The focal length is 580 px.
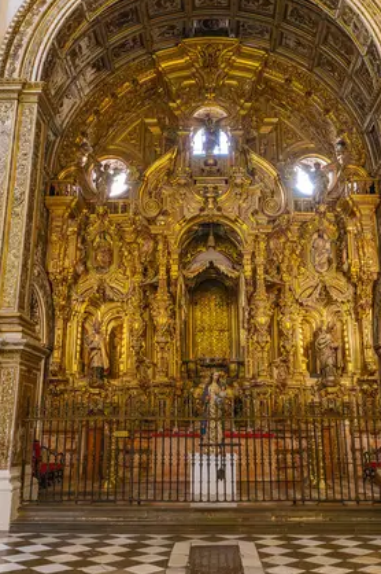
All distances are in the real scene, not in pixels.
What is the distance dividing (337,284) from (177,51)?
24.8 ft

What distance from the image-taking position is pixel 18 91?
979 cm

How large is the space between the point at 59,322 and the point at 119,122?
233 inches

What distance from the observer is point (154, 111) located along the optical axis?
1644 centimetres

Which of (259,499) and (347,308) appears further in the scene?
(347,308)

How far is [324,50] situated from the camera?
13386 mm

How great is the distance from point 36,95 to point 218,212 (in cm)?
691

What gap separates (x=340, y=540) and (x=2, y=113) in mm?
8230

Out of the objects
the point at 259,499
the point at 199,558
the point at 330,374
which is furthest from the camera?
the point at 330,374

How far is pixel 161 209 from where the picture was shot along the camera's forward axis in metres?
15.8

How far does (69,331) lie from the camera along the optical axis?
1453 centimetres

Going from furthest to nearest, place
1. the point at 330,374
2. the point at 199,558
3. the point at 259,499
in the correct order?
the point at 330,374 → the point at 259,499 → the point at 199,558

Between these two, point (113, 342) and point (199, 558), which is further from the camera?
point (113, 342)

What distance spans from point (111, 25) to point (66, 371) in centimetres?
817

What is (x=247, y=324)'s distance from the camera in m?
15.1

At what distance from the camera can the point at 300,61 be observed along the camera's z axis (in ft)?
47.8

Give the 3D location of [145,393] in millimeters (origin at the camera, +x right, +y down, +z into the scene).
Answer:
(-1091, 2602, 14479)

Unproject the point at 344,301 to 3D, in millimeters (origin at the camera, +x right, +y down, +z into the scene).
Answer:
(3923, 360, 14712)

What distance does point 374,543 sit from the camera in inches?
280

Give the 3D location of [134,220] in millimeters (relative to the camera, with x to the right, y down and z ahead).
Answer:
(-1491, -1796, 15607)

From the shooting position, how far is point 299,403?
13.7 meters

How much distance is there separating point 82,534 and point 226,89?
41.3 feet
